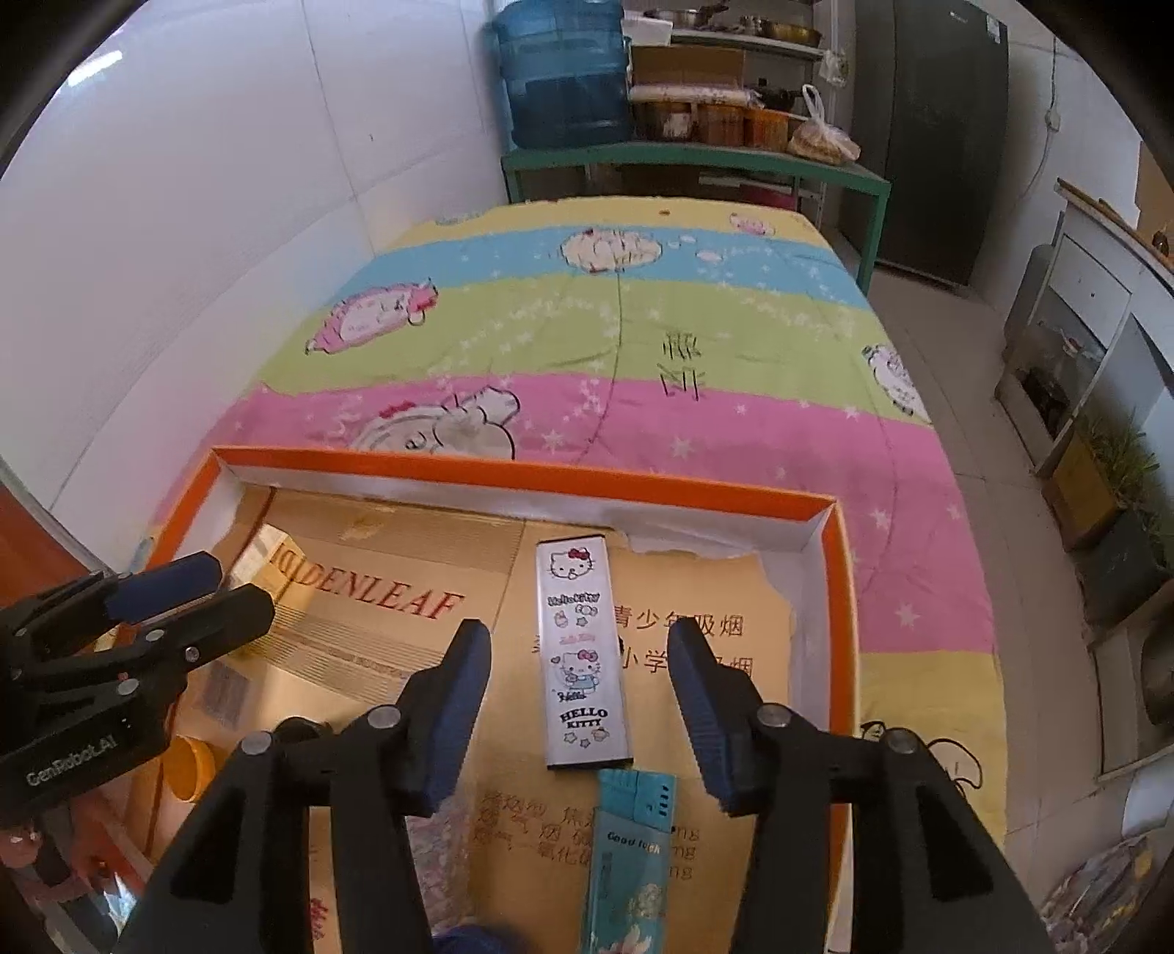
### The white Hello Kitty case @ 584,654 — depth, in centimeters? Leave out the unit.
13.2

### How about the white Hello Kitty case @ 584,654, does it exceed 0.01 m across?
Yes

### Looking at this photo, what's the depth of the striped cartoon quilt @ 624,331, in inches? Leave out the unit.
10.0

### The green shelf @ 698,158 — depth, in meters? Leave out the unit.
0.662

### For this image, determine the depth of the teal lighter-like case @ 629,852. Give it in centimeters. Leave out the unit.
9.7

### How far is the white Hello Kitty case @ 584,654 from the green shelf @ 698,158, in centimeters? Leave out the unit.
93.7

